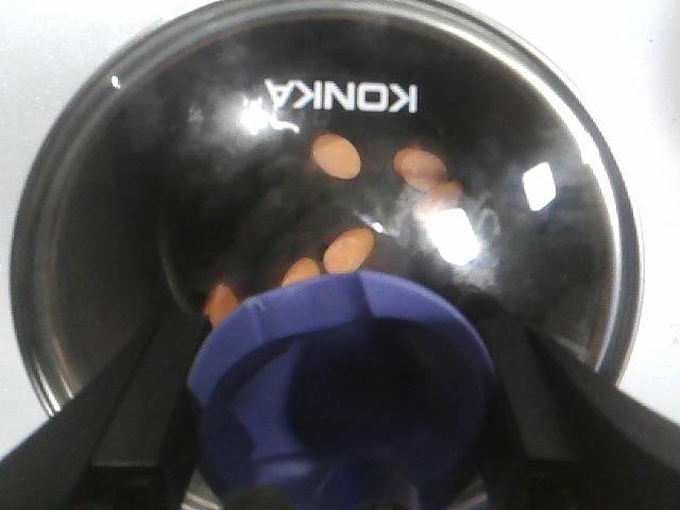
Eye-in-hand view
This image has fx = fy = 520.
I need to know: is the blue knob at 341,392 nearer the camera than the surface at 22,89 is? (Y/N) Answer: Y
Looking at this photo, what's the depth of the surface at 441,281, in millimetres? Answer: Somewhere near 230 mm.
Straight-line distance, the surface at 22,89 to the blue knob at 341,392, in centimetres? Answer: I'd say 21.7 cm.
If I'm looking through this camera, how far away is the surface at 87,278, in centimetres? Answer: Estimated at 17.5 cm.
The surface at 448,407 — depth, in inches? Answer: 3.7 in from the camera.
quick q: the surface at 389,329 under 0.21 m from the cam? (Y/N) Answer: Y
